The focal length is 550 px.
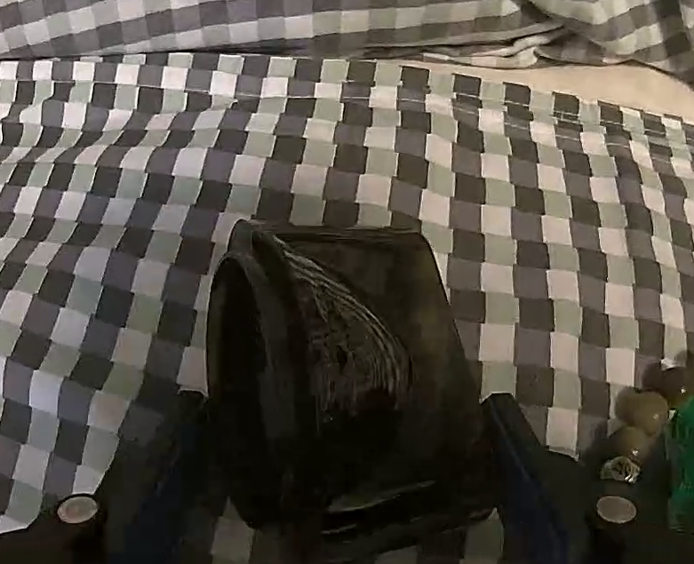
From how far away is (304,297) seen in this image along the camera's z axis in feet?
0.31

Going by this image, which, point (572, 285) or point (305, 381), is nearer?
point (305, 381)

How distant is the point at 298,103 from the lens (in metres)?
0.17

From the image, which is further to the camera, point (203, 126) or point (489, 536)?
point (203, 126)

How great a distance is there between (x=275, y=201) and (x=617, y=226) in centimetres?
10.4

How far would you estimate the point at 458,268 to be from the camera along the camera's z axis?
147mm

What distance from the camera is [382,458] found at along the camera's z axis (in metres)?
0.10

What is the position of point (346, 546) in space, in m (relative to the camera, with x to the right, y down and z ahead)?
(0.000, 0.050, 0.094)

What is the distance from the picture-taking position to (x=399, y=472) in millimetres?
96

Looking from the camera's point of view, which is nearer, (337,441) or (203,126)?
(337,441)

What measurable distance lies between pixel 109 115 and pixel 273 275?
0.388 ft

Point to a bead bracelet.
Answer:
(684, 384)

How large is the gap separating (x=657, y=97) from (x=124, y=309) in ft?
0.69

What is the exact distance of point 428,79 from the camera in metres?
0.18

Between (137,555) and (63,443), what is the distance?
2.37 inches

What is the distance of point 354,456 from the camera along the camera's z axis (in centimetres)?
9.2

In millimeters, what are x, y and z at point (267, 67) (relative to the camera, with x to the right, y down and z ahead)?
(-28, -75, 181)

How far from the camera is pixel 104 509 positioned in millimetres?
74
